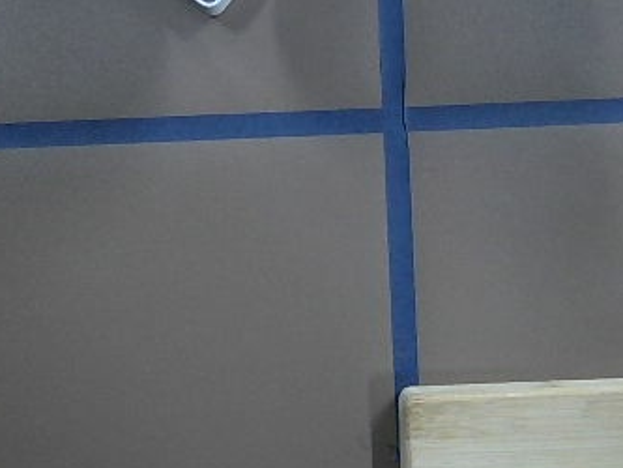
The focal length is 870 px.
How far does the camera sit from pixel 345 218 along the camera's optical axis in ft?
1.133

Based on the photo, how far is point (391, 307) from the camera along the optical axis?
34.5 centimetres

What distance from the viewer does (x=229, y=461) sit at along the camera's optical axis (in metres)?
0.345

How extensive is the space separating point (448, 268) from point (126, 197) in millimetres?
130

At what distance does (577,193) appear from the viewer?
0.346 metres

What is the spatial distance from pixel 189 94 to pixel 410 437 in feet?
0.521

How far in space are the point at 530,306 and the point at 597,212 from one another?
1.82 inches

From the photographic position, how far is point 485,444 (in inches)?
13.09

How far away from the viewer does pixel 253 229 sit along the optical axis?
1.133ft

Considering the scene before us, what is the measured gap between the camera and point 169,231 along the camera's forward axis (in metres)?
0.345

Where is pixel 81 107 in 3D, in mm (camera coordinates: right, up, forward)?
(-90, 50, 345)

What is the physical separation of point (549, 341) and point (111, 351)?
17.4 centimetres

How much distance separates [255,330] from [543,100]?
0.482 feet

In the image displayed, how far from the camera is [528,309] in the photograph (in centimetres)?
34.5

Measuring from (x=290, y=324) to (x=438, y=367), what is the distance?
6.1cm

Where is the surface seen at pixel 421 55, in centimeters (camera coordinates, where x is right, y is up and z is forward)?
(4.4, 7.1, 34.6)

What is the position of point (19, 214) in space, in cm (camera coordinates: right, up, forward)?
(-11.4, 0.8, 34.5)

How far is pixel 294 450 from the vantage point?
345 mm
